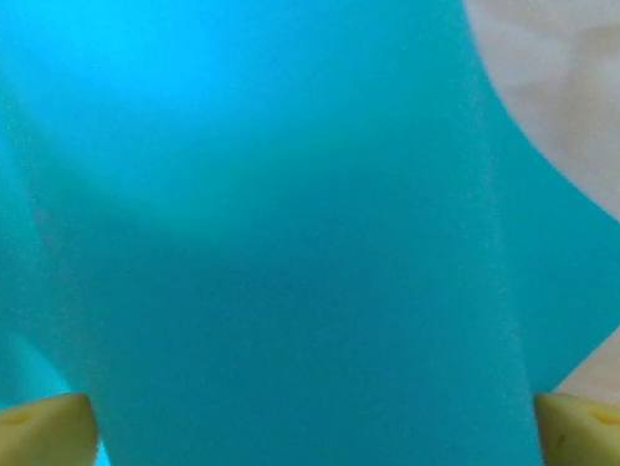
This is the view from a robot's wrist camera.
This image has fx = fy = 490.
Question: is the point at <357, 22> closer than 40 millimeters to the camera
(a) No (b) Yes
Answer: a

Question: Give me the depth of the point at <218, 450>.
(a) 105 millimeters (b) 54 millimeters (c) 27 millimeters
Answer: a

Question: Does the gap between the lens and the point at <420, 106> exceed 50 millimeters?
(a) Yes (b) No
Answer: a

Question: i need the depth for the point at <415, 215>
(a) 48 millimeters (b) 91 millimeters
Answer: b

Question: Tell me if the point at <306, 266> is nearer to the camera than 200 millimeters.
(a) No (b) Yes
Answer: b

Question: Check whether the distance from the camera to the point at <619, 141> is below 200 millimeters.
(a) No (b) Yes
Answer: b

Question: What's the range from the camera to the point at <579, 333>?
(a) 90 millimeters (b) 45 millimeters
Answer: a

